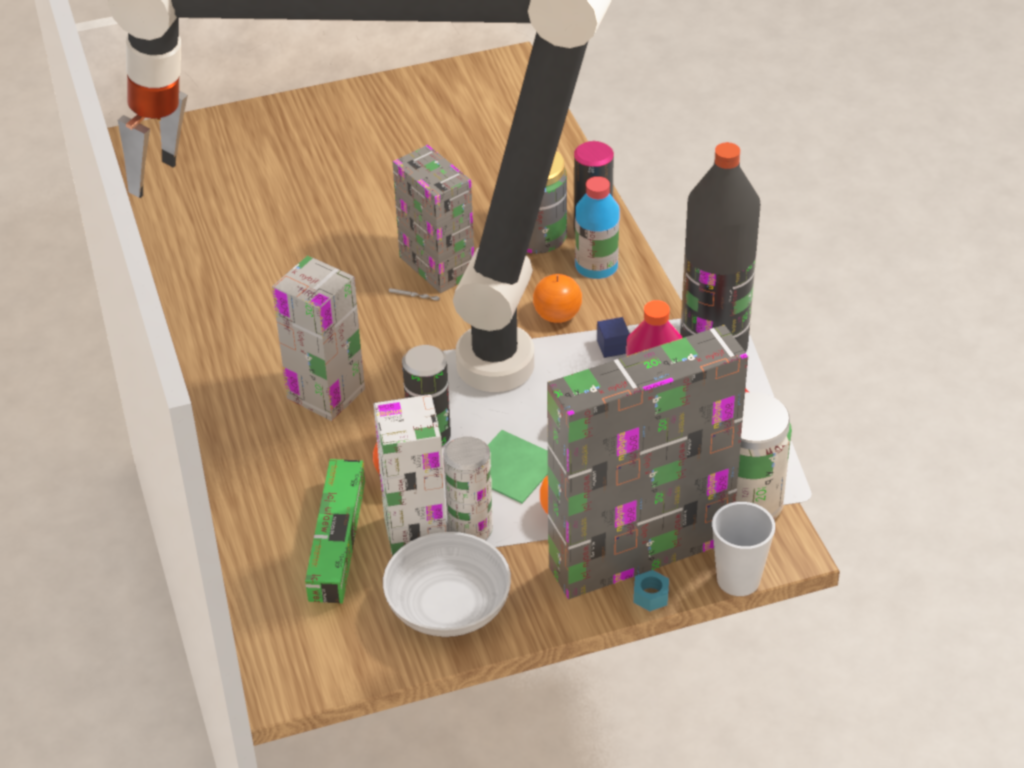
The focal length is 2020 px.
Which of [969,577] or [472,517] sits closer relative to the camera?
[472,517]

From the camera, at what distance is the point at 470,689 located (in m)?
3.07

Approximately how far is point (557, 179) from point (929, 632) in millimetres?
1006

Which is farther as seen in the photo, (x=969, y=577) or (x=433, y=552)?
(x=969, y=577)

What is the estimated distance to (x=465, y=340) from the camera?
254.5 centimetres

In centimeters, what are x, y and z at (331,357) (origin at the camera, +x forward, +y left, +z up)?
(243.4, 21.8, 3.2)

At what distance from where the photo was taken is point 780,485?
7.624 feet

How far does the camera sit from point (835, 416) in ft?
11.38

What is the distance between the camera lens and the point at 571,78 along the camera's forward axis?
2.19 metres

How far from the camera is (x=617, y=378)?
6.935 feet

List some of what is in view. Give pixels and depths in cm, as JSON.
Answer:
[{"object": "bowl", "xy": [447, 583], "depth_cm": 230.2}, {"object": "can", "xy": [468, 487], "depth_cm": 227.3}]

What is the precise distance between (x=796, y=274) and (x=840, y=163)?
349 millimetres

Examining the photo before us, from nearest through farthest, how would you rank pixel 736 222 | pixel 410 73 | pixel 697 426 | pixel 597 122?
pixel 697 426
pixel 736 222
pixel 410 73
pixel 597 122

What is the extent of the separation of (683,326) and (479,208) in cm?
39.6

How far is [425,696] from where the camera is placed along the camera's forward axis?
222.1 centimetres

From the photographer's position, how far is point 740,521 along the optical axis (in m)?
2.28

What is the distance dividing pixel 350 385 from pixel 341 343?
0.258 feet

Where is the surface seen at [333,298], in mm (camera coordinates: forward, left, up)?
(2383, 211, 101)
